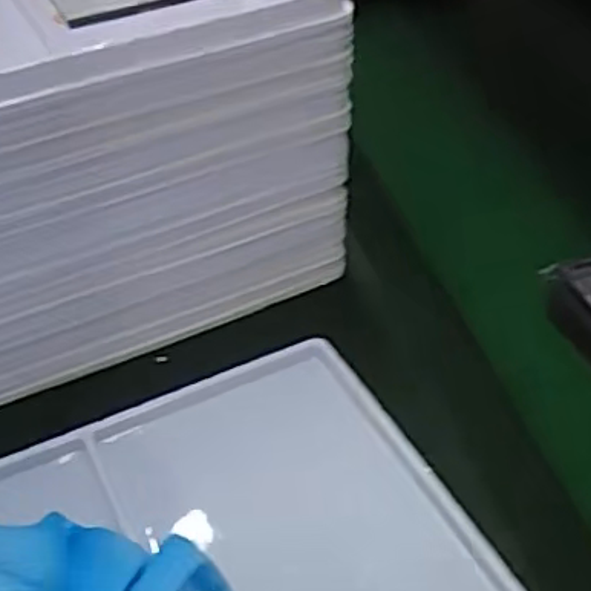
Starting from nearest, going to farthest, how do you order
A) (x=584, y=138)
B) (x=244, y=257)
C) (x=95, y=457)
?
1. (x=95, y=457)
2. (x=244, y=257)
3. (x=584, y=138)

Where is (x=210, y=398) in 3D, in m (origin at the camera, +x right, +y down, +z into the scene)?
(-0.052, 0.063, 0.527)

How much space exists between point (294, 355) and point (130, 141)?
0.543ft

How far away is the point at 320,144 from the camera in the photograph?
21.14 inches

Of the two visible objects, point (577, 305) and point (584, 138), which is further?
point (584, 138)

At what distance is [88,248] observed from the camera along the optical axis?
0.498 meters

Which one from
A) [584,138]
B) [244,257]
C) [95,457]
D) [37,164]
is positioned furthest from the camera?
[584,138]

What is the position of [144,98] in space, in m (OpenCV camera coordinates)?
(-0.081, -0.105, 0.464)

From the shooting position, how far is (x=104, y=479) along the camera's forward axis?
49.6 centimetres

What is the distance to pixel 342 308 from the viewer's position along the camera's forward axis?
1.979 feet

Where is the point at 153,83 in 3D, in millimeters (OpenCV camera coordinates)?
(-75, -112, 462)

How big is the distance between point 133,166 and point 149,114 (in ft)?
0.101

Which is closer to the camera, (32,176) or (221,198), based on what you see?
(32,176)

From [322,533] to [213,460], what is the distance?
7.8cm

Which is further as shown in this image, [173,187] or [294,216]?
[294,216]

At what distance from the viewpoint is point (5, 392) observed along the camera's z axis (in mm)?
527

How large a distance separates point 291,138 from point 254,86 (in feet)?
0.146

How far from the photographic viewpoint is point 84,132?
45.5 cm

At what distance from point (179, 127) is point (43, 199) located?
0.085m

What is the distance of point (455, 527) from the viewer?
462 mm

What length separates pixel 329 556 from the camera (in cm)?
47.2

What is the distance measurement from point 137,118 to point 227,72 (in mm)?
55

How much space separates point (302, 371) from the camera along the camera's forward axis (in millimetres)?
533
